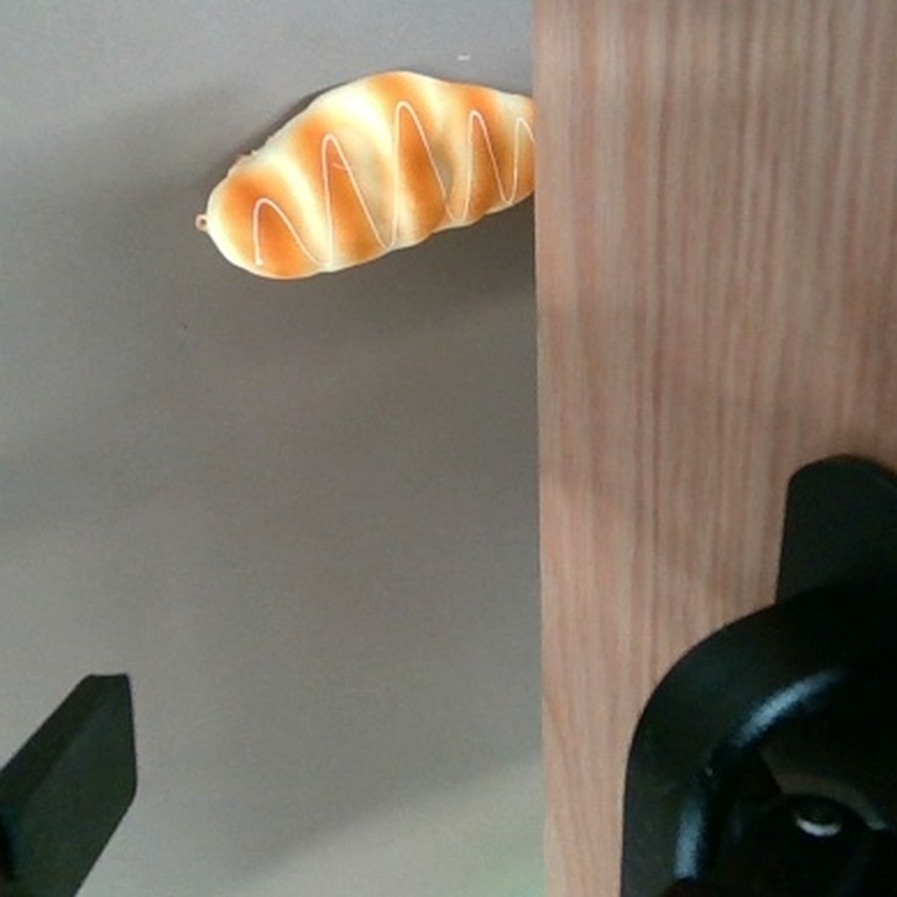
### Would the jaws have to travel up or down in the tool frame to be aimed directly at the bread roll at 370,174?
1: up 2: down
1

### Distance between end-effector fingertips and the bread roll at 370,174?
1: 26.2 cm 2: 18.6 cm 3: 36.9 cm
2

